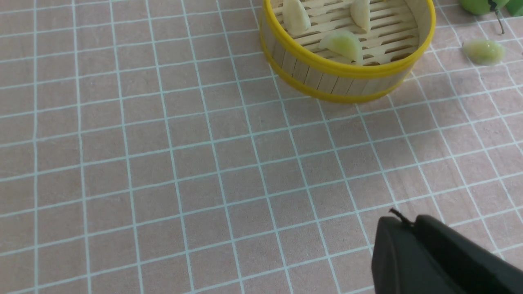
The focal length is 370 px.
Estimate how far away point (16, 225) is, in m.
0.380
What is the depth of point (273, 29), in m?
0.455
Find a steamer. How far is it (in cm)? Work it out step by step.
Location: (347, 69)
Endpoints: (263, 51), (424, 51)
Apparent size = 424 - 263 = 161 px
Physical size ≈ 20.5 cm
Distance = focal length × physical size / apparent size = 370 × 20.5 / 161 = 47.1 cm
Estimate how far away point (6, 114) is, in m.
0.434
